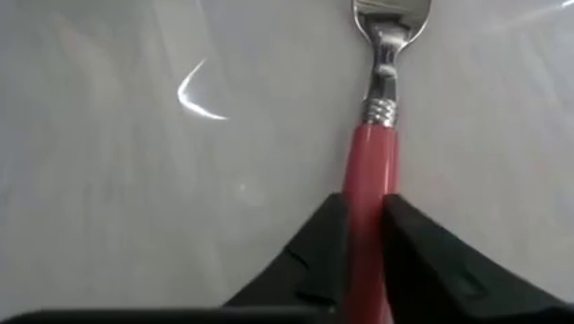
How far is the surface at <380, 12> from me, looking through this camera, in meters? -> Approx. 0.125 m
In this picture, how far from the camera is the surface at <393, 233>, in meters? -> Approx. 0.090 m
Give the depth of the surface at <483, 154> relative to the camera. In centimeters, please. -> Approx. 11.8 cm
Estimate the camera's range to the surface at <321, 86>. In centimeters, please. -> Approx. 12.8 cm
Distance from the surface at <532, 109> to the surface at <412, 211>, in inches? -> Approx. 2.3 in
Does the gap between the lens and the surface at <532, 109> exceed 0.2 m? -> No
